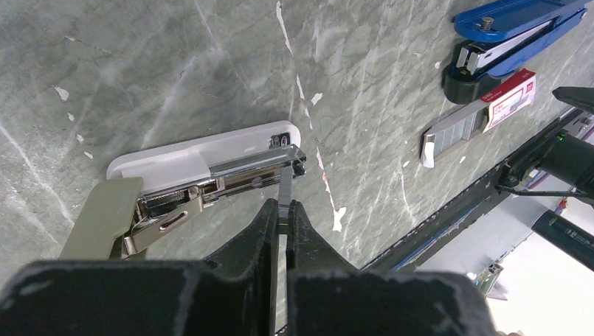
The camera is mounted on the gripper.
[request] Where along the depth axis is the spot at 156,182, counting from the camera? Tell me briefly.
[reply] 14.6 cm or so.
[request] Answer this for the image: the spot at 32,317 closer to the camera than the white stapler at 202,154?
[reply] Yes
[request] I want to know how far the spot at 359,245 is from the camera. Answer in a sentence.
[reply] The camera is 34.7 cm from the spot at 359,245.
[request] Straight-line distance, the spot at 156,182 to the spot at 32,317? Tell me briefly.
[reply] Somewhere around 12.1 cm.
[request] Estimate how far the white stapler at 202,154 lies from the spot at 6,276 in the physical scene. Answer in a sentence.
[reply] It's about 11.3 cm.
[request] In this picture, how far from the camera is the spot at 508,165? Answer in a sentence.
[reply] It's roughly 44.9 cm from the lens.
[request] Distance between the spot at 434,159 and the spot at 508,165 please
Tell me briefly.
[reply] Straight line: 22.1 cm.
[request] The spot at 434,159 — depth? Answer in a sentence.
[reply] That's 30.7 cm.
